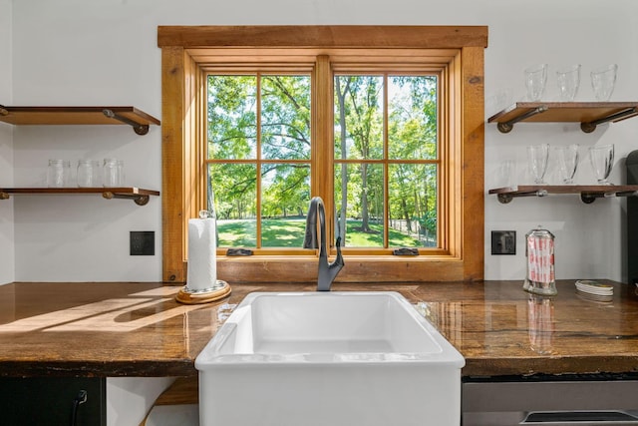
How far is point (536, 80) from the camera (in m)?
1.432
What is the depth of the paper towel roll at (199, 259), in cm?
129.0
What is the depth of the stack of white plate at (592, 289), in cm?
133.9
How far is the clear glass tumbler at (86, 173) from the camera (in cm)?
146.7
